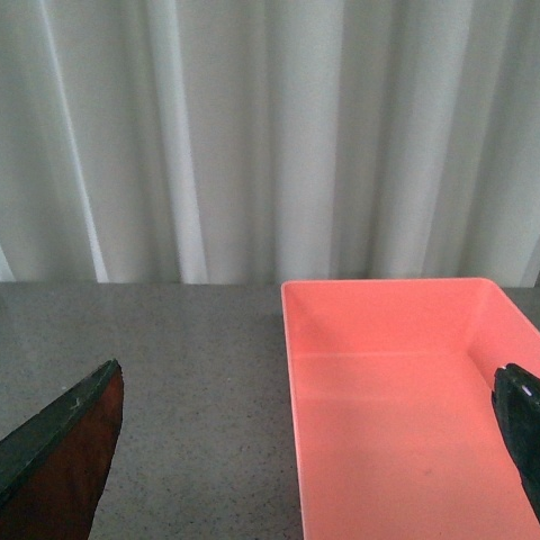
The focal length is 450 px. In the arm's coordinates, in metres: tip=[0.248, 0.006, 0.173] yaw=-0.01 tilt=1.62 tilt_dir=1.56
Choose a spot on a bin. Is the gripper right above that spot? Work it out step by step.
Bin: pixel (399, 428)
Spot straight below the gripper: below the image
Offset right in the image ~ 0.121 m
Offset up in the image ~ 0.257 m
Image right, in the arm's axes = (cos(yaw), sin(yaw)) = (cos(-0.01), sin(-0.01)) = (1.000, -0.010)
Image up, in the arm's axes = (-sin(yaw), cos(yaw)) = (0.010, 1.000)
Move = offset right * image right + offset up * image up = 0.121 * (1.000, -0.010) + 0.257 * (0.010, 1.000) = (0.124, 0.256) m
New position = tip + move = (0.248, 0.006) + (0.124, 0.256) = (0.372, 0.262) m
Length of the move = sqrt(0.124**2 + 0.256**2) = 0.284 m
Lined up (within 0.02 m)? 0.284 >= 0.02, so no
